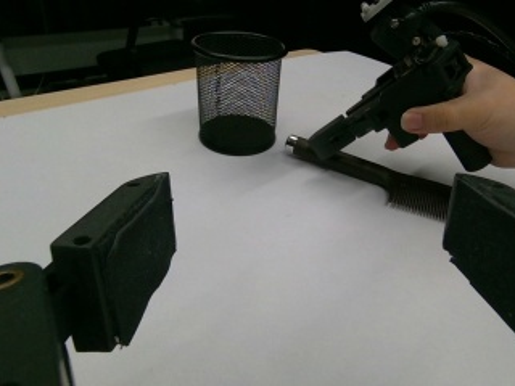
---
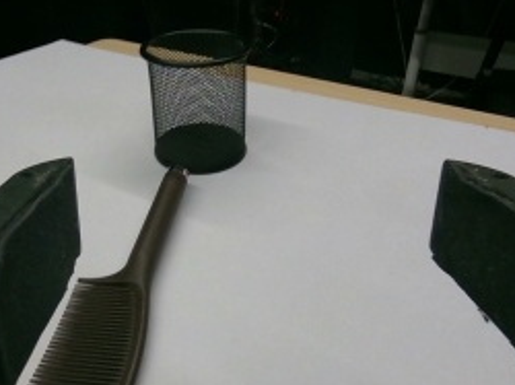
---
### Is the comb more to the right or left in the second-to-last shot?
right

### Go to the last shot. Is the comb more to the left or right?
left

